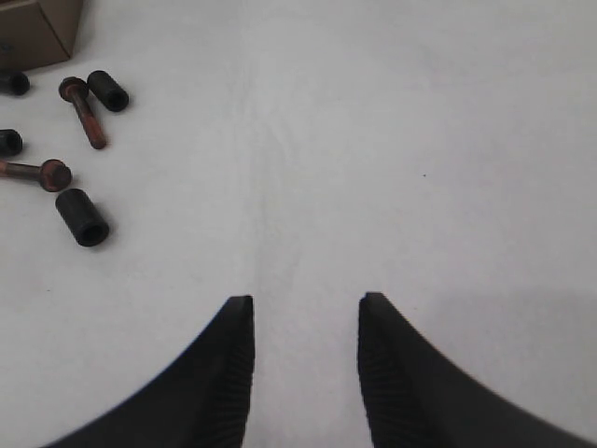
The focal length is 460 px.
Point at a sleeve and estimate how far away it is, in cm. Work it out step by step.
Pixel: (82, 217)
Edge pixels: (66, 189), (99, 244)
Span in pixels = √((99 − 66)² + (244 − 189)²) = 64 px
Physical span ≈ 3.8 cm
Distance = focal length × physical span / span in pixels = 460 × 3.8 / 64 = 27.3 cm
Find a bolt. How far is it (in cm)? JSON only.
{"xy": [82, 112], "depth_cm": 32.4}
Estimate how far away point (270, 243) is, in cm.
24.6
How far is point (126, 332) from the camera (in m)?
0.22
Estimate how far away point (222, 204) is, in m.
0.27
